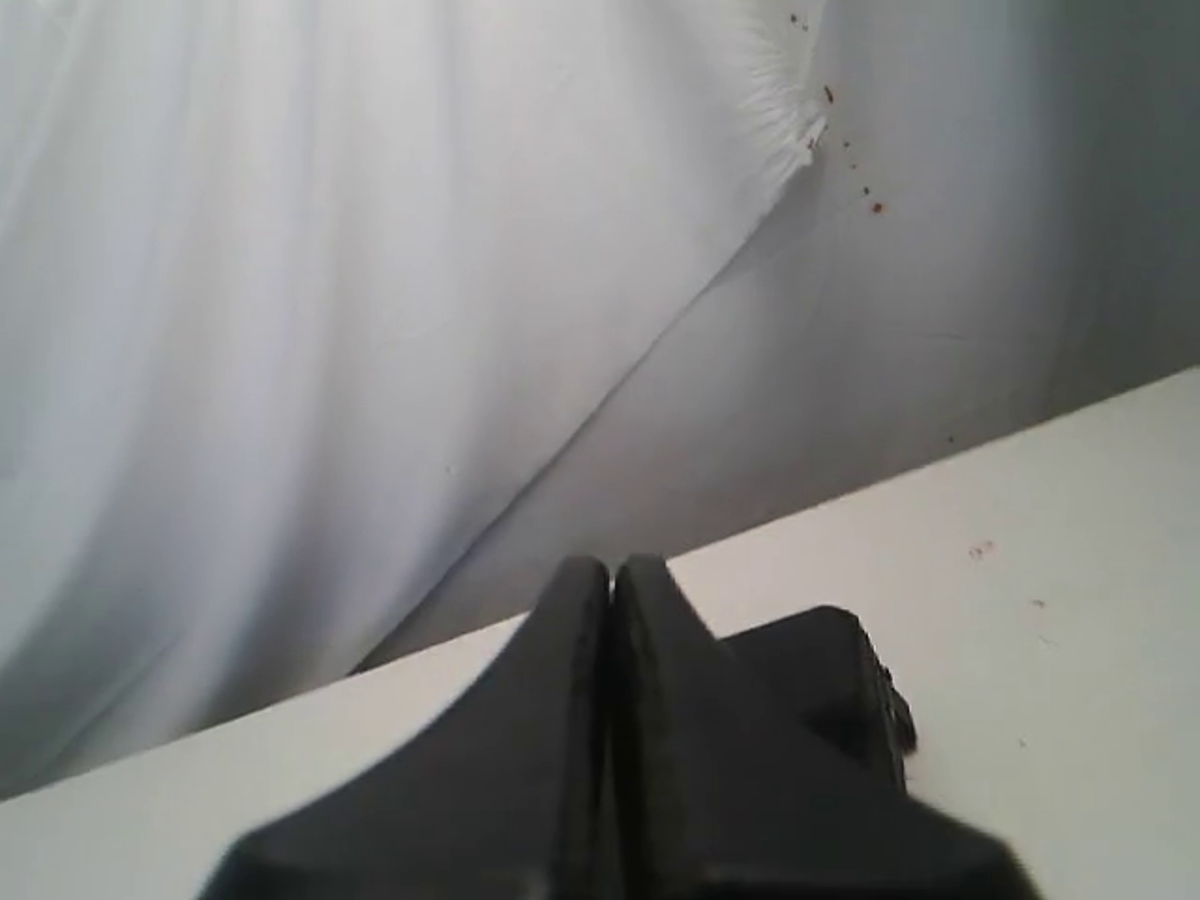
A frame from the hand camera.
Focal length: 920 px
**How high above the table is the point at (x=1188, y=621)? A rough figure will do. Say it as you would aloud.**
Zero centimetres

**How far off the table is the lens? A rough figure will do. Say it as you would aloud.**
Thirty-one centimetres

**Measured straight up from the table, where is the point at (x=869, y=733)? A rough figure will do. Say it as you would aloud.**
Four centimetres

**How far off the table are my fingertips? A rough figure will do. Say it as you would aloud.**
Twenty-five centimetres

